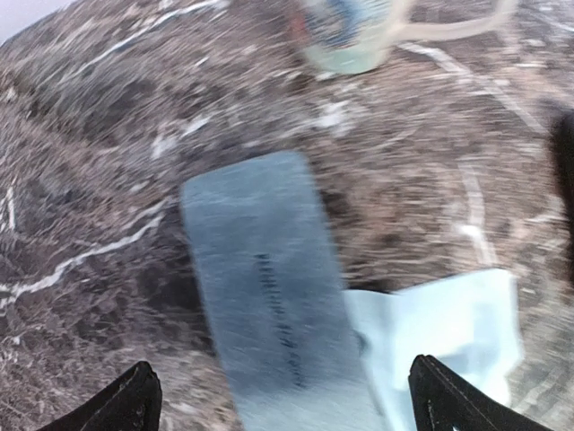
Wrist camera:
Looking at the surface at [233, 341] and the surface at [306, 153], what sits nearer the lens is the surface at [233, 341].
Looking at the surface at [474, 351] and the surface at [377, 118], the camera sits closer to the surface at [474, 351].
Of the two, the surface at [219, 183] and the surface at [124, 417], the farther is the surface at [219, 183].
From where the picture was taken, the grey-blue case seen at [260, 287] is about 13.7 centimetres away.
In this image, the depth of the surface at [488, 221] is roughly 17.3 centimetres.
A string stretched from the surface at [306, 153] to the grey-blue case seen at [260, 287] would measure 9.0 centimetres.
